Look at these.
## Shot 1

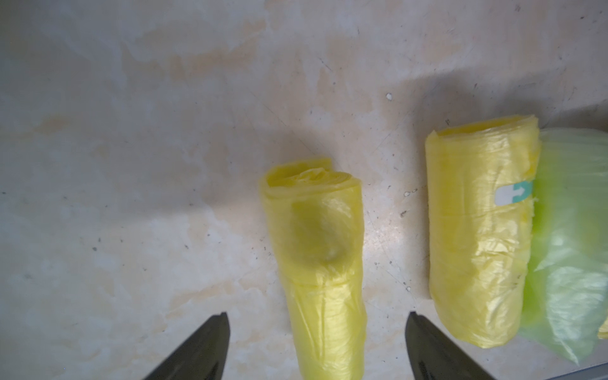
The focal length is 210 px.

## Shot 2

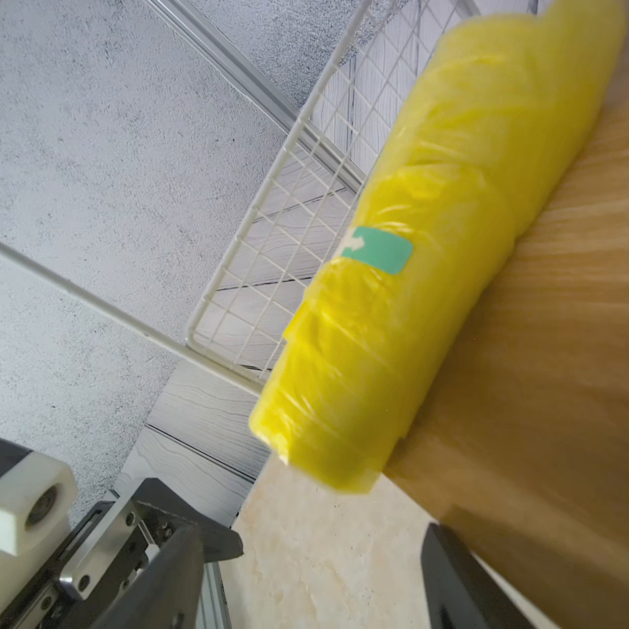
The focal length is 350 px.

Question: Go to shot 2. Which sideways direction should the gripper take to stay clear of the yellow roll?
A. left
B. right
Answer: A

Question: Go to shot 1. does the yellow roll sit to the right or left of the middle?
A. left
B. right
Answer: B

